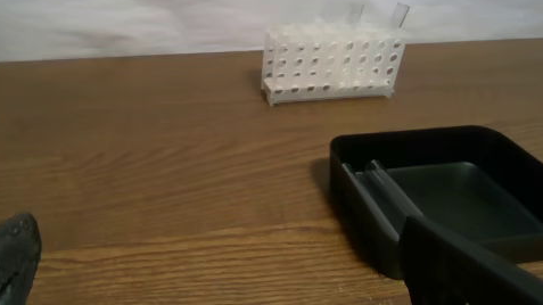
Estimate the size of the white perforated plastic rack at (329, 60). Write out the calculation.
True span: about 18.4 cm
Edges: (263, 65), (401, 55)
Span in the image = sqrt((401 - 263)^2 + (65 - 55)^2) = 138 px
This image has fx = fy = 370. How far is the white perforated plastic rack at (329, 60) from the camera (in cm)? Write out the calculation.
Distance = focal length * true span / span in the image = 370 * 18.4 / 138 = 49.3 cm
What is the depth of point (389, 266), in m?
0.270
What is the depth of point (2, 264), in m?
0.082
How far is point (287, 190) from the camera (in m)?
0.351
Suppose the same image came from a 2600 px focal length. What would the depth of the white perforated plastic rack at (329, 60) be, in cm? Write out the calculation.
Distance = focal length * true span / span in the image = 2600 * 18.4 / 138 = 346.7 cm
